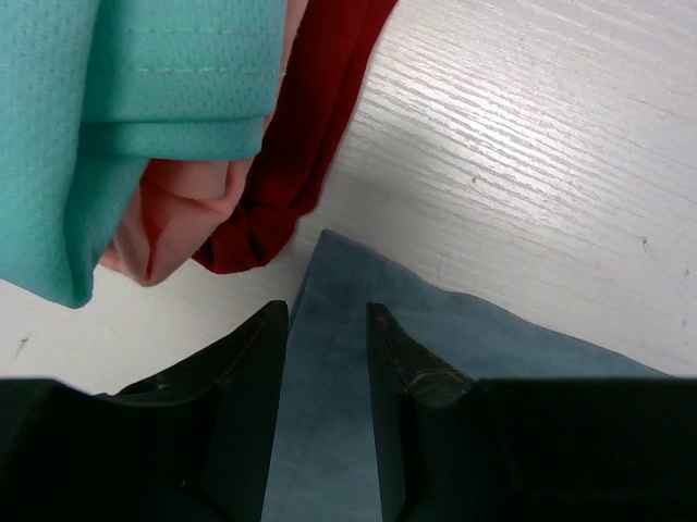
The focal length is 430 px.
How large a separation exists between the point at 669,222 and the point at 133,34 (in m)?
0.17

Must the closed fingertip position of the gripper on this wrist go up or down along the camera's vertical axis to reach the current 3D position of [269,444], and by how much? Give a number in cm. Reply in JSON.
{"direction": "down", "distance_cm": 3.5}

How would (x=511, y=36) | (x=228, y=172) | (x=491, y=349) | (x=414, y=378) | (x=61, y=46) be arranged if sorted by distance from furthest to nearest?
1. (x=491, y=349)
2. (x=511, y=36)
3. (x=228, y=172)
4. (x=414, y=378)
5. (x=61, y=46)

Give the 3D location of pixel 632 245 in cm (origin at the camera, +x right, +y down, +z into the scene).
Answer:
(10.3, -0.7, 14.9)

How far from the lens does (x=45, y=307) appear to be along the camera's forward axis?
0.19 meters

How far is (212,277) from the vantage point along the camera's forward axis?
6.77 inches

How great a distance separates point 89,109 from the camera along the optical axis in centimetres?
7.1

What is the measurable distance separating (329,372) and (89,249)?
116mm

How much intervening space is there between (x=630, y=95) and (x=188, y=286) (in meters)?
0.17

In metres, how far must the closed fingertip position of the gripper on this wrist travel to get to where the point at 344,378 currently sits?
0.04

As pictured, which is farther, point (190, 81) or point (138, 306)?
point (138, 306)

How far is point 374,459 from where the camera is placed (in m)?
0.18

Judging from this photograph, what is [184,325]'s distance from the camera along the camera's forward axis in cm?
17.9

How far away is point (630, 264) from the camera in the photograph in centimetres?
15.0

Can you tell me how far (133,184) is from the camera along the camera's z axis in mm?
84

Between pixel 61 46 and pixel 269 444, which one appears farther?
pixel 269 444

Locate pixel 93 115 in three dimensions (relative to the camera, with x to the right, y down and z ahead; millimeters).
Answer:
(-42, -25, 72)

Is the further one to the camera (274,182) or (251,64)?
(274,182)

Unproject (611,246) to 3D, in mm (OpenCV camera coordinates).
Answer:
(96, -7, 150)

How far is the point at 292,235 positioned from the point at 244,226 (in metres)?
0.02

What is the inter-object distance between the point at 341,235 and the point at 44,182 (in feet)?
0.35

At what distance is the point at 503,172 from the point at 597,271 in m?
0.05

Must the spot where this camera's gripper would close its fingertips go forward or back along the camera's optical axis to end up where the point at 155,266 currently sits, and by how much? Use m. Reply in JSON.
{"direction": "back", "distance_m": 0.043}

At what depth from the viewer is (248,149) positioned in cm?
8.3

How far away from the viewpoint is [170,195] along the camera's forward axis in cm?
11.1

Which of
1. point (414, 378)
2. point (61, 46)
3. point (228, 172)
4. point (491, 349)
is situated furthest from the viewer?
point (491, 349)

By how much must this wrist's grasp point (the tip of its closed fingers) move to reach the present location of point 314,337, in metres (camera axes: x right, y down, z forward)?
(-0.005, 0.012, 0.023)
